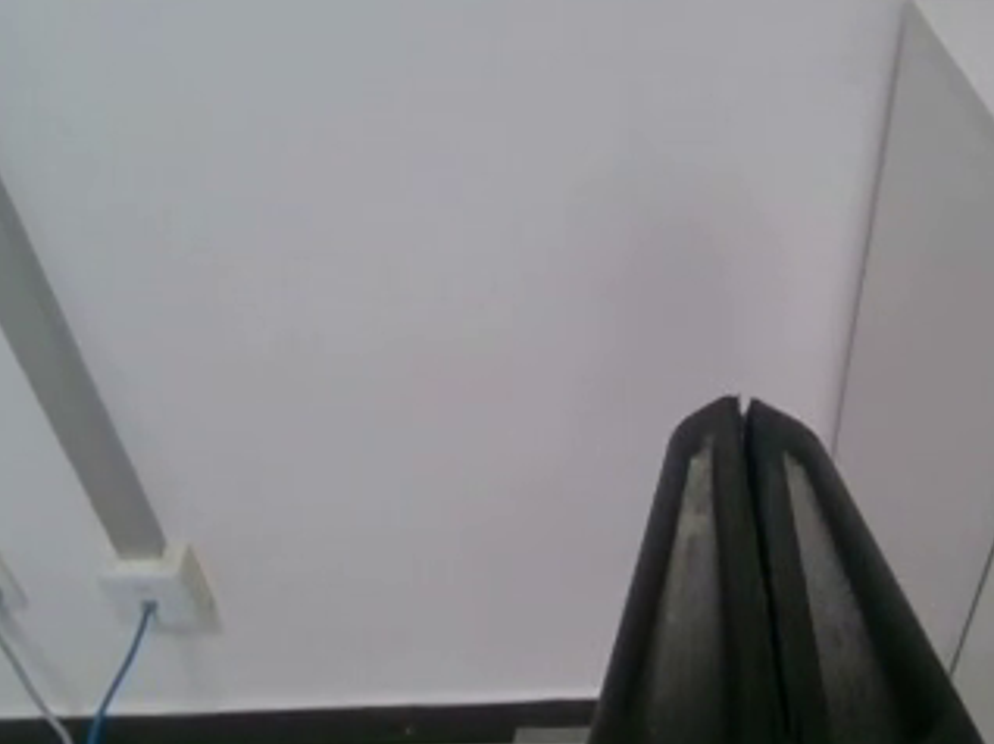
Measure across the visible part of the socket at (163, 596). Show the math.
True size ≈ 6.7 cm
Edge pixels: (116, 610), (206, 584)
Apparent size = √((206 − 116)² + (610 − 584)²) = 94 px
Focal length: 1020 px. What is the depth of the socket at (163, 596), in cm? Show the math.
Distance from the camera = focal length × true size / apparent size = 1020 × 6.7 / 94 = 72.7 cm
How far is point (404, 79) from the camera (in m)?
0.51
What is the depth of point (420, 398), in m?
0.63
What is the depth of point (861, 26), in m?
0.50
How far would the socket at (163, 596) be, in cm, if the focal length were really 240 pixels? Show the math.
Distance from the camera = focal length × true size / apparent size = 240 × 6.7 / 94 = 17.1 cm
